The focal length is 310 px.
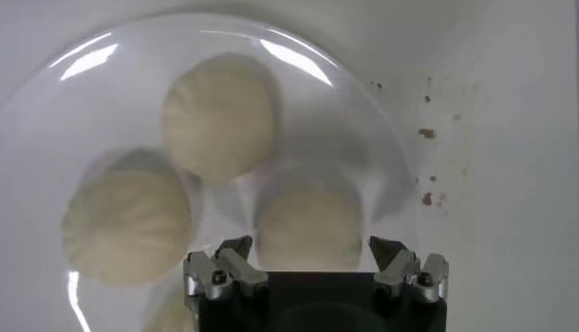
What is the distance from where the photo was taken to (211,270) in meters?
0.150

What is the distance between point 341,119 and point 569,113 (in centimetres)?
22.1

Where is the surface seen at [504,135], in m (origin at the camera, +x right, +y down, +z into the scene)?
(0.190, -0.027, 0.268)

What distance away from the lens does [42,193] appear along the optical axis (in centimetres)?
21.7

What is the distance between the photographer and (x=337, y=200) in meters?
0.256

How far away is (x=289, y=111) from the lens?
237mm

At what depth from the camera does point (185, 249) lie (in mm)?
231

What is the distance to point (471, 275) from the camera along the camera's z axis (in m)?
0.262

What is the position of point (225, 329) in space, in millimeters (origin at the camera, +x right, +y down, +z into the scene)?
(-26, 65, 123)

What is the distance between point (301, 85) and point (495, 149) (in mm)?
181

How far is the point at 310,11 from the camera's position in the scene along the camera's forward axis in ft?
0.823

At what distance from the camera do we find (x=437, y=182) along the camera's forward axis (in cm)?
26.1

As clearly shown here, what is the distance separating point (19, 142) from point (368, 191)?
246mm

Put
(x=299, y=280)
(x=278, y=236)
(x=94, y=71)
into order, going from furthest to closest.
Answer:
(x=278, y=236) > (x=94, y=71) > (x=299, y=280)

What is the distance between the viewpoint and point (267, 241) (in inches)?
9.95

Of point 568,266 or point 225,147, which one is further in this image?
point 568,266

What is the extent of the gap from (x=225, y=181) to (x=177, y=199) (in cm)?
3.7

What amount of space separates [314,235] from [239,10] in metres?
0.187

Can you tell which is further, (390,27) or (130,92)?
(390,27)

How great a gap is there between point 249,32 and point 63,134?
14.6 cm

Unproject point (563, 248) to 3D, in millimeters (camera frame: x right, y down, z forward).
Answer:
(248, 74, 273)

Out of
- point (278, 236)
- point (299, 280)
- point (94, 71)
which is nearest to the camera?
point (299, 280)
